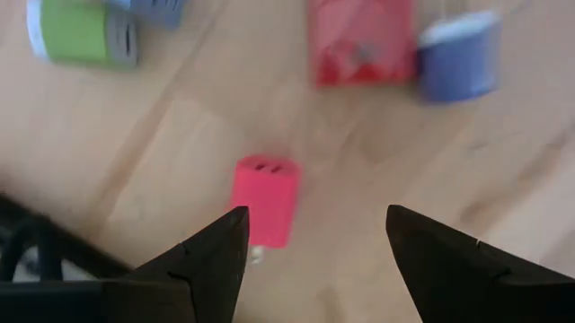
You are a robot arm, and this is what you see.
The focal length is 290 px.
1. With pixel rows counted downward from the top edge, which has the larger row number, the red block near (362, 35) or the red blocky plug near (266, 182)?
the red blocky plug
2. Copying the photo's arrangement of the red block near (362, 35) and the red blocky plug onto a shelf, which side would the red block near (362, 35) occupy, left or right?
right
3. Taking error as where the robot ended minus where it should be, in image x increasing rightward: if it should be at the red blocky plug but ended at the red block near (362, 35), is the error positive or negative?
positive
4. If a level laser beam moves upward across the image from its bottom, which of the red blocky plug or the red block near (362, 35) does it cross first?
the red blocky plug
